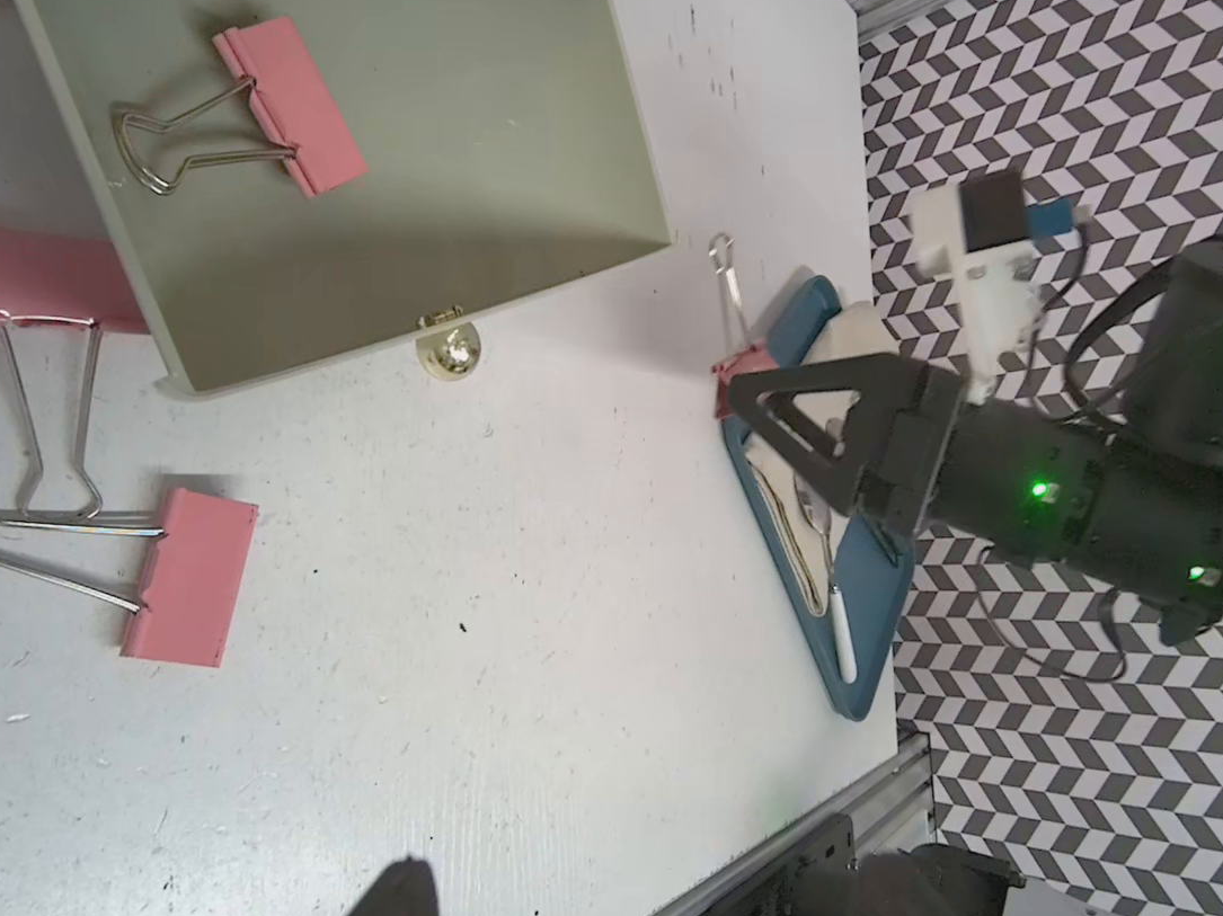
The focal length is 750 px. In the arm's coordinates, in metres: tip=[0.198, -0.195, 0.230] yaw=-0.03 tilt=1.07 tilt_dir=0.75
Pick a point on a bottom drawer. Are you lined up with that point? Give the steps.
Bottom drawer: pixel (467, 52)
Spot straight below the gripper: (607, 874)
Error right in the image ≈ 0.097 m (as if seen from straight overhead; perspective puts the point's pixel left of the landing spot)
Error up in the image ≈ 0.235 m
Image right, in the arm's axes = (cos(yaw), sin(yaw)) = (cos(-0.03), sin(-0.03)) = (1.000, -0.030)
Image up, in the arm's axes = (-sin(yaw), cos(yaw)) = (0.030, 1.000)
Move = error right * image right + error up * image up = 0.097 * (1.000, -0.030) + 0.235 * (0.030, 1.000) = (0.104, 0.232) m
Goal = tip + move = (0.198, -0.195) + (0.104, 0.232) = (0.302, 0.037) m
Distance to move = sqrt(0.104^2 + 0.232^2) = 0.254 m
Lined up (within 0.02 m)? 0.254 >= 0.02, so no
